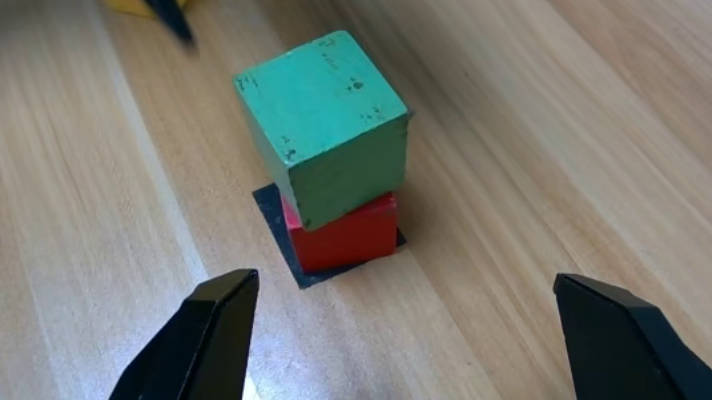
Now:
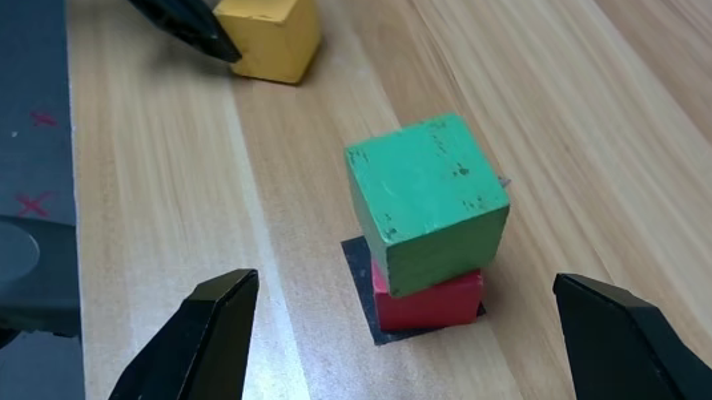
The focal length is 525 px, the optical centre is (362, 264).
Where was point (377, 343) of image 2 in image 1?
[301, 287]
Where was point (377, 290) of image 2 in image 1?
[290, 227]
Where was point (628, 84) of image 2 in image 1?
[518, 7]
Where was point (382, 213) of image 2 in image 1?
[279, 135]
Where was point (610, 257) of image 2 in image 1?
[519, 172]
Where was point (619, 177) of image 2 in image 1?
[519, 96]
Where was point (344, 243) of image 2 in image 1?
[255, 193]
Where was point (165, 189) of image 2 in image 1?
[54, 162]
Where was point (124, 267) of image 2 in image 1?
[18, 250]
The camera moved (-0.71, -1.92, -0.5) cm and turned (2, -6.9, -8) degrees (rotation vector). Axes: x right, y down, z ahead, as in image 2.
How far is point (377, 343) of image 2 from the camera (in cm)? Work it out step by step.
Same point in image 1: (301, 287)
Lens distortion: small
Corrected for the turn = (301, 287) rotated by (-2, 6.9, 8) degrees = (360, 301)
Parallax in y = 301 - 343 = -42 px
Pixels from centre = 301 - 264 = 37 px
Depth = (focal length × move down - pixels from centre × move ahead) / parallax = (525 × (-1.92) - 37 × (-0.5)) / (-42) = (-1008 - (-18.5)) / (-42) = -989.5 / (-42) = 23.6 cm
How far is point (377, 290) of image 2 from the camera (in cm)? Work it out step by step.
Same point in image 1: (290, 227)
Lens distortion: small
Corrected for the turn = (290, 227) rotated by (-2, 6.9, 8) degrees = (358, 240)
Parallax in y = 240 - 290 = -50 px
Pixels from centre = 240 - 264 = -24 px
Depth = (focal length × move down - pixels from centre × move ahead) / parallax = (525 × (-1.92) - (-24) × (-0.5)) / (-50) = (-1008 - 12) / (-50) = -1020 / (-50) = 20.4 cm
